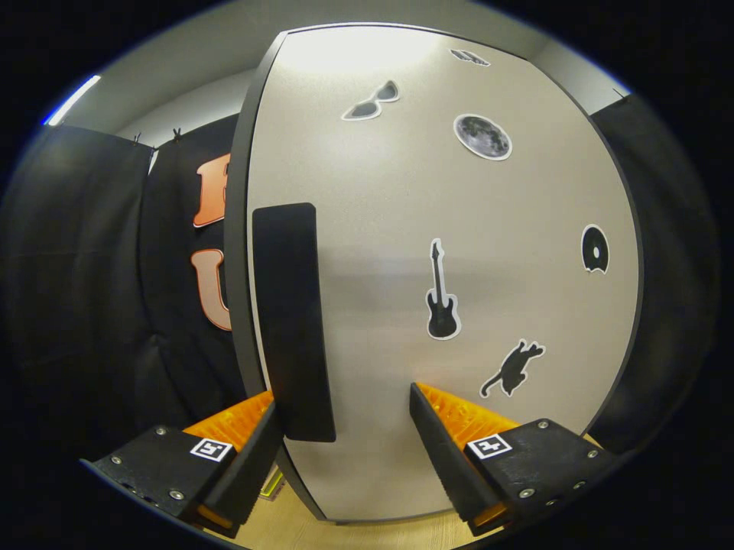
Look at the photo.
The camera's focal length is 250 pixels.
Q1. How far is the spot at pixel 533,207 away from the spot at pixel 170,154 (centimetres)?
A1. about 123.9 cm

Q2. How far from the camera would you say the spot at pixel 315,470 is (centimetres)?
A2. about 13.0 cm

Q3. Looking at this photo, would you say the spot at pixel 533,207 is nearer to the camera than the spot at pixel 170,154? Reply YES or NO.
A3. YES

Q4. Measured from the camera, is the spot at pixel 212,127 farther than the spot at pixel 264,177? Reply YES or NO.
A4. YES

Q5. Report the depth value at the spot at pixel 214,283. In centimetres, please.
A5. about 71.4 cm

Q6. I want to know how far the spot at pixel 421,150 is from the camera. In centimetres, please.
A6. about 13.7 cm

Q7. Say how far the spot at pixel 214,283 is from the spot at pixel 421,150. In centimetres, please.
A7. about 79.5 cm

